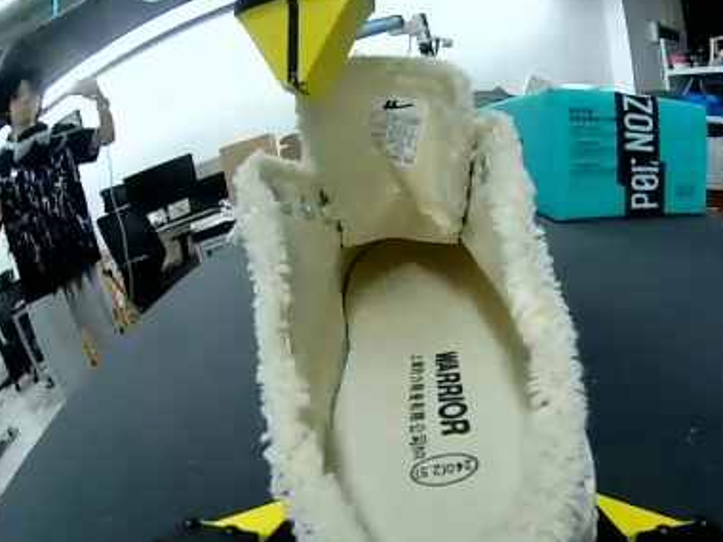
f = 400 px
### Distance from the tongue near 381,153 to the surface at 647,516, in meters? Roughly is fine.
0.14

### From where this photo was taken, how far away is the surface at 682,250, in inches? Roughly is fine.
10

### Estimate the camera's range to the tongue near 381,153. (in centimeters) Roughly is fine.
15

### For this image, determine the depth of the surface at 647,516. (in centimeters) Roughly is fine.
6

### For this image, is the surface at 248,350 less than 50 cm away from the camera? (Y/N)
Y

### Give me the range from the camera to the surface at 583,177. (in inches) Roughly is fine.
15

